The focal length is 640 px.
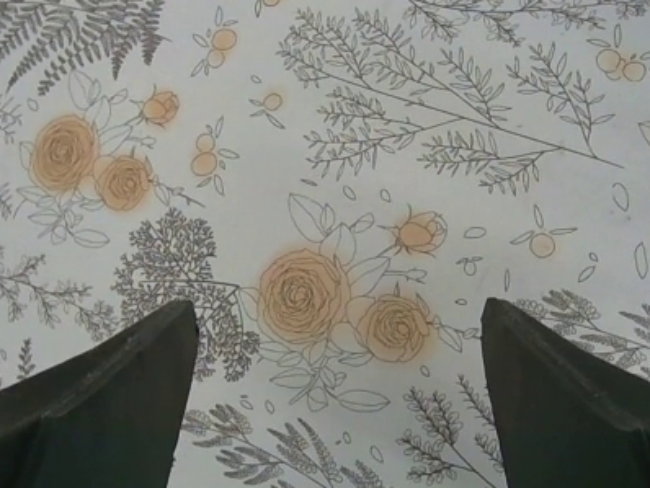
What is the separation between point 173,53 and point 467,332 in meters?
0.191

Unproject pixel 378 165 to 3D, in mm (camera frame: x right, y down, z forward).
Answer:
(22, -33, 266)

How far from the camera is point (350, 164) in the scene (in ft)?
0.887

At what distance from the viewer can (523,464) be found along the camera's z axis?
11.7cm

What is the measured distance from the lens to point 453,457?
0.777ft

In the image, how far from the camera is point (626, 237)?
0.757 ft

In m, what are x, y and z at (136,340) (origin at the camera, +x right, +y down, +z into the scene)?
(-0.033, 0.017, 0.115)

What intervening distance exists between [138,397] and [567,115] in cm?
20.0

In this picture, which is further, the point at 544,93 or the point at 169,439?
the point at 544,93

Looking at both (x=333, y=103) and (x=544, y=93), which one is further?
(x=333, y=103)

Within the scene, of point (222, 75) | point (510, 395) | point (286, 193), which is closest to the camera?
point (510, 395)

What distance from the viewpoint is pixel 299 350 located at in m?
0.263

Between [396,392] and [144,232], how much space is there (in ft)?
0.445

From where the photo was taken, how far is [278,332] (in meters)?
0.268

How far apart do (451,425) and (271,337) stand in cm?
8.0

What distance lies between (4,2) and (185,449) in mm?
261

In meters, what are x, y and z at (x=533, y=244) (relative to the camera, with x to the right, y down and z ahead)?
(0.079, 0.000, 0.241)

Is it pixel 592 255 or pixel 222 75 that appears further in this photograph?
pixel 222 75

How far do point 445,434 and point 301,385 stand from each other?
60 mm

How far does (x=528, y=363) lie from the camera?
0.371ft

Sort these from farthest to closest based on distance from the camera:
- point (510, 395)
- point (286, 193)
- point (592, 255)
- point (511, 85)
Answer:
point (286, 193) → point (511, 85) → point (592, 255) → point (510, 395)

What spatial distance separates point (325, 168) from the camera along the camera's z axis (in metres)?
0.273

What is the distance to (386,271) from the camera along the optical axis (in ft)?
0.844
